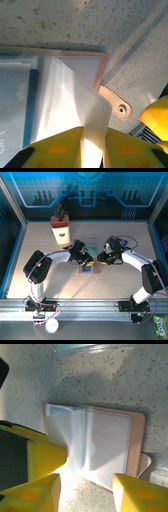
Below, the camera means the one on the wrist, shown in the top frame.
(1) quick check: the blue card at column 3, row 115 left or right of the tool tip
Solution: left
